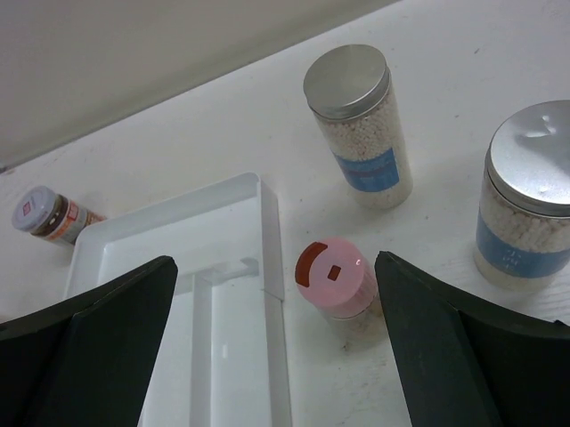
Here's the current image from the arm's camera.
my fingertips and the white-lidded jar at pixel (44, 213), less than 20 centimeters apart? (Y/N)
N
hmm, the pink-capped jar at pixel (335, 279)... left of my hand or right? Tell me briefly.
My answer: right.
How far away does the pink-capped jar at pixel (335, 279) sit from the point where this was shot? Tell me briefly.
Looks like 21.9 centimeters.
